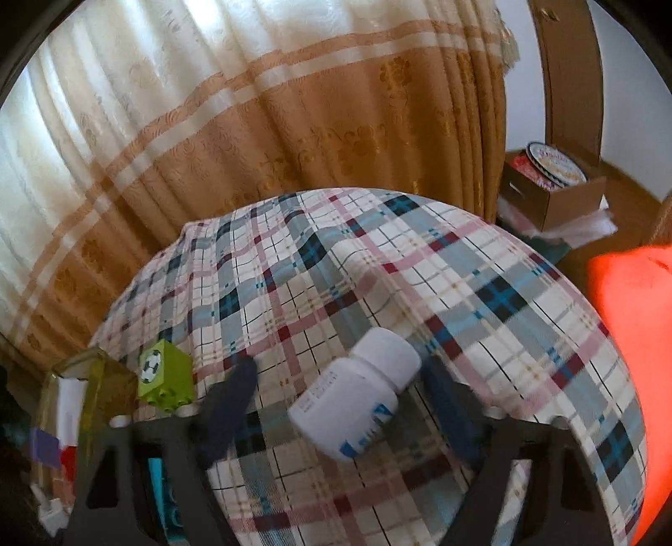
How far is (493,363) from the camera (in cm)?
10.0

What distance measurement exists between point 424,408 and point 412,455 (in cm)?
2.3

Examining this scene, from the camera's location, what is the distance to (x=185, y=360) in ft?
0.54

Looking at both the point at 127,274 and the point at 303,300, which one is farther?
the point at 127,274

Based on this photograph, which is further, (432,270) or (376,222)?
(376,222)

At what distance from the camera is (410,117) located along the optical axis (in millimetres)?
498

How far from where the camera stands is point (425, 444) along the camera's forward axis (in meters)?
0.09

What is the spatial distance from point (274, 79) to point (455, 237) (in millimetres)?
397

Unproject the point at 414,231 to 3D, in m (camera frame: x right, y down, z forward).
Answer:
(0.052, -0.040, 0.169)

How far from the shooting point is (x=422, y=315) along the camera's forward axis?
12.7 cm

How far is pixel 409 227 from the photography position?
17.2 cm

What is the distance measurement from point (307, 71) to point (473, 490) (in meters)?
0.57

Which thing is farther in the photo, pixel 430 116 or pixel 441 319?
pixel 430 116

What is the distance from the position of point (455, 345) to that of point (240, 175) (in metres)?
0.43

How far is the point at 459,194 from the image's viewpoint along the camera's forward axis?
57.5 cm

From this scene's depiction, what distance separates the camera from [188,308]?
205 mm

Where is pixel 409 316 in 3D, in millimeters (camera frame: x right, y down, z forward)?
(37, 14, 131)

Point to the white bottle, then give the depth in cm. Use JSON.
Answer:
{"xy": [357, 403], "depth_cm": 9.0}
